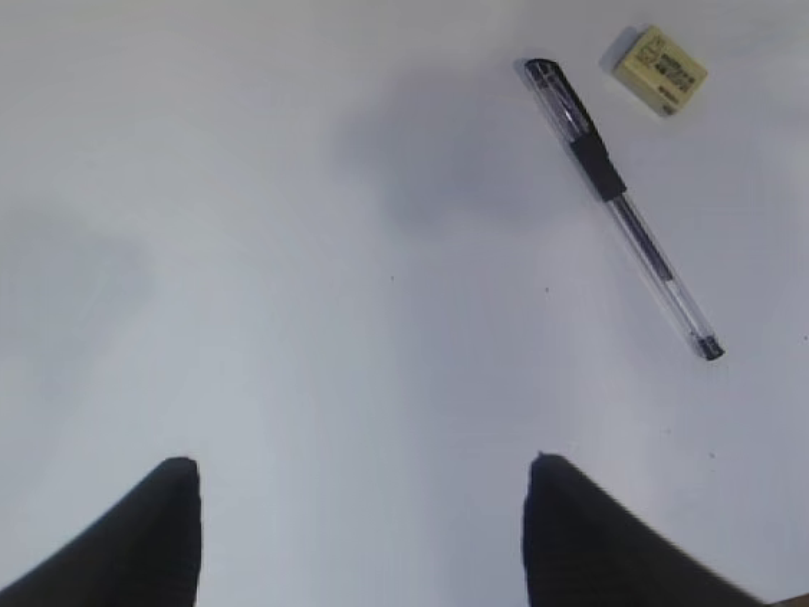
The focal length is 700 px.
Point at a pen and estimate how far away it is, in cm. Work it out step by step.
Pixel: (622, 209)
Edges: (533, 58), (713, 359)
Size in pixels = √((713 - 533)² + (359 - 58)²) = 351 px
Real size ≈ 15.1 cm
Distance from the camera = focal length · real size / size in pixels = 700 · 15.1 / 351 = 30.1 cm
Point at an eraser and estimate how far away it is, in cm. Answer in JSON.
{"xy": [661, 69], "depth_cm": 29.9}
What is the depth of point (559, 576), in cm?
10.2
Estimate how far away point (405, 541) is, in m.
0.304
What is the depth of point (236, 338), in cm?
29.8
